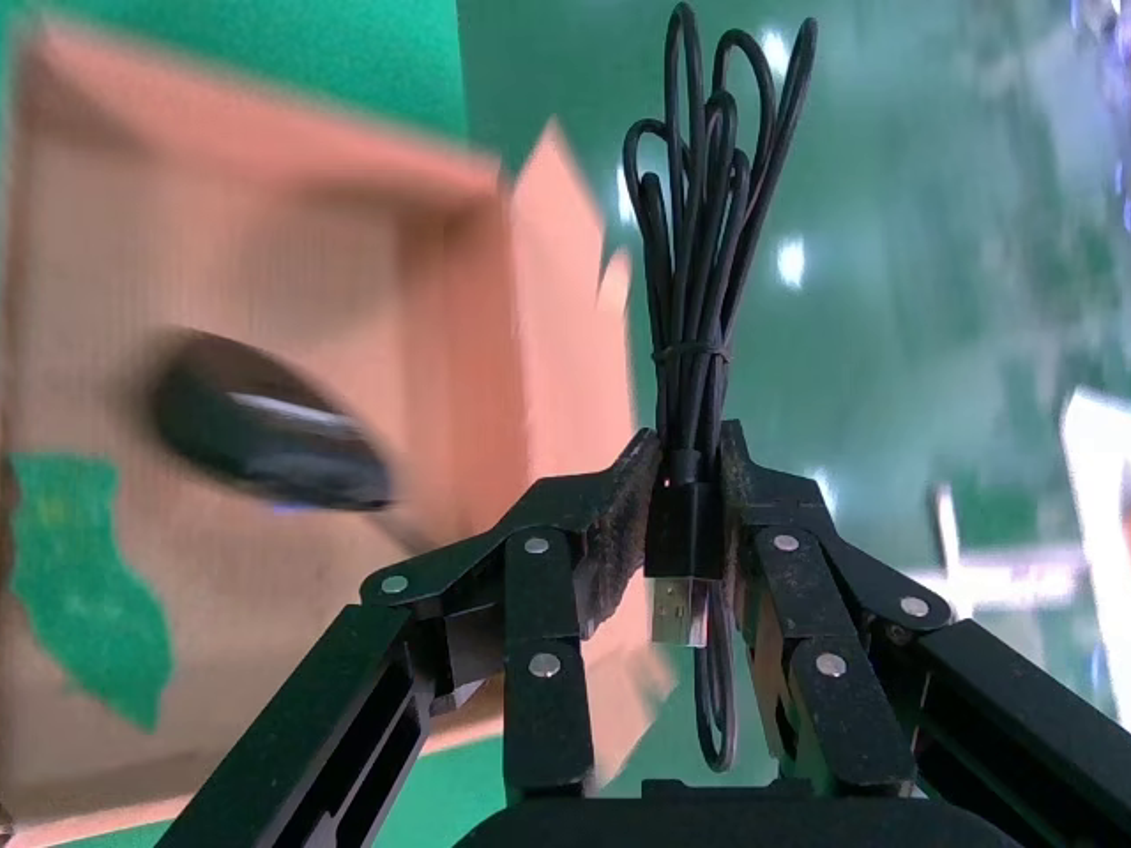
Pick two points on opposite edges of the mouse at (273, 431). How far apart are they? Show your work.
Real span ≈ 9.1 cm
Opposite edges: (158, 374), (392, 491)
Span in pixels = √((392 − 158)² + (491 − 374)²) = 262 px
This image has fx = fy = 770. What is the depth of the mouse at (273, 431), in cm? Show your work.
Distance = focal length × real span ÷ span in pixels = 770 × 9.1 ÷ 262 = 26.7 cm
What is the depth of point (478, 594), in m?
0.11
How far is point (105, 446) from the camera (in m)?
0.27
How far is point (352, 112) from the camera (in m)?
0.36
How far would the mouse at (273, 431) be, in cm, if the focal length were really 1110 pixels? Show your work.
Distance = focal length × real span ÷ span in pixels = 1110 × 9.1 ÷ 262 = 38.6 cm
